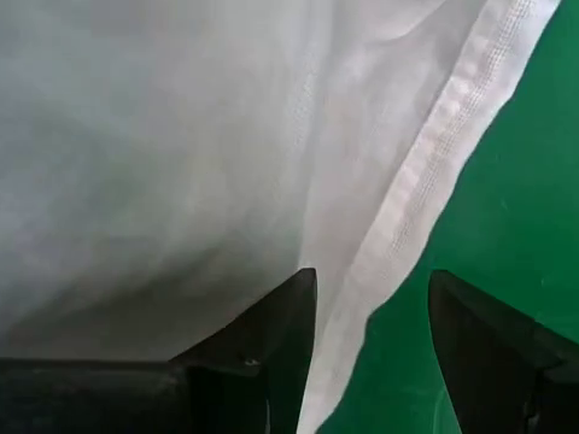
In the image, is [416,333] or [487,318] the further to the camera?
[416,333]

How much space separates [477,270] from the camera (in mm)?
121

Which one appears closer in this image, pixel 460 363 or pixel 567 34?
pixel 460 363

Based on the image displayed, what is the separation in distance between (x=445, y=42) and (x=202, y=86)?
82mm

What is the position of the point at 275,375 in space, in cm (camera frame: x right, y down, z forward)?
(-0.2, 2.7, 6.6)

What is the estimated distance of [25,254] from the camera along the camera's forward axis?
0.121 meters

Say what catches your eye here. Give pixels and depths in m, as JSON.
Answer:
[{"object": "white cotton garment", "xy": [153, 157], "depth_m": 0.131}]

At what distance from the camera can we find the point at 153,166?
0.131 metres

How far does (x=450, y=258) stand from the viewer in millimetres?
125

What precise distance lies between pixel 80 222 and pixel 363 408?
115 mm

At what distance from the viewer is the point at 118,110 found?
12.5cm

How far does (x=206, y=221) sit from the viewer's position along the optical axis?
13.8 centimetres

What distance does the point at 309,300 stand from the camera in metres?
0.091

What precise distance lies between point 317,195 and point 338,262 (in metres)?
0.026

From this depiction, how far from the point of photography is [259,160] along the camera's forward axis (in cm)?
13.9

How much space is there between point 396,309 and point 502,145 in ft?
0.213

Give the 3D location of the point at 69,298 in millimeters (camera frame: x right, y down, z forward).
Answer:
(-68, 25, 127)
